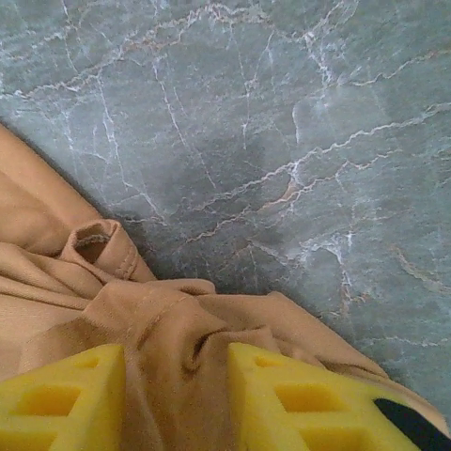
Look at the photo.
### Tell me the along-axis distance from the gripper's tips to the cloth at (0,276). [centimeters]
3.8

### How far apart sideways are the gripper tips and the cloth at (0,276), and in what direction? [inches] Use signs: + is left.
2.4

